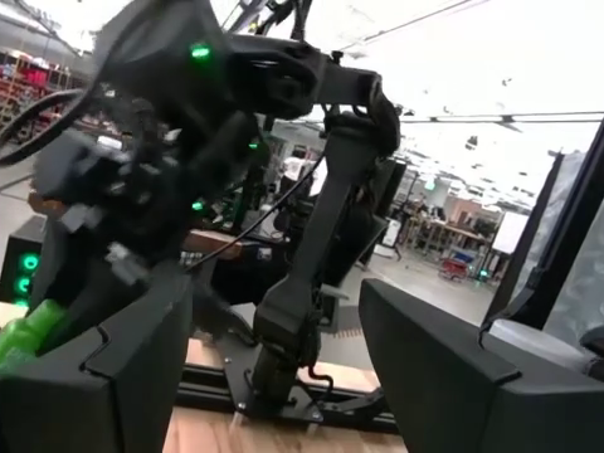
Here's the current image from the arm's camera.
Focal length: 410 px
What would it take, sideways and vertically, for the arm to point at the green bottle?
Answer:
Needs 157 mm left and 101 mm down to point at the green bottle.
